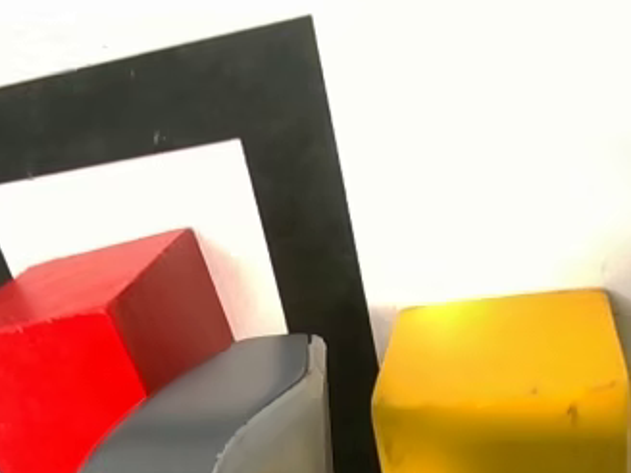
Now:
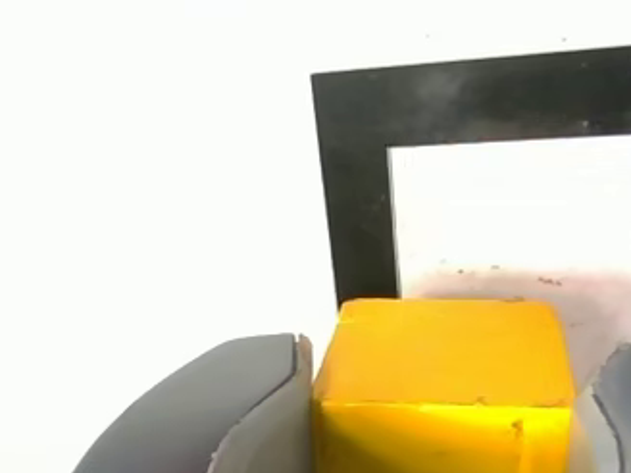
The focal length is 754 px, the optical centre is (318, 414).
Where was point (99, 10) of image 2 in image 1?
out of view
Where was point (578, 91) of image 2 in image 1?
[137, 103]
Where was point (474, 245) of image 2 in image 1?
hidden
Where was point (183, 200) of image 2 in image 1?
out of view
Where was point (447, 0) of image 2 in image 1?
out of view
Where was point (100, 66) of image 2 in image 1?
out of view
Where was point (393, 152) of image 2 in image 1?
out of view
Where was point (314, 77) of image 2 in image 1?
out of view
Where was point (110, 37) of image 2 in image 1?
out of view
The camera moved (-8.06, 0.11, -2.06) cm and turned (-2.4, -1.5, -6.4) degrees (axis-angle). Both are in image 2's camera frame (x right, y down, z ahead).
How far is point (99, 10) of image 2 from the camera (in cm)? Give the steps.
Same point in image 1: out of view, so can't triangulate
Depth ~ 18.1 cm
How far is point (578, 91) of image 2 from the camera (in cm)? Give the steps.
Same point in image 1: (137, 103)
Lens distortion: small
Corrected for the turn = (137, 103) rotated by (2.4, 1.5, 6.4) degrees = (192, 50)
Parallax in x = 192 - 578 = -386 px
Pixels from centre = 192 - 318 = -126 px
Depth = (focal length * move right - pixels from centre * move ahead) / parallax = (754 * (-8.06) - (-126) * (-2.06)) / (-386) = (-6077.24 - 259.56) / (-386) = -6336.8 / (-386) = 16.4 cm
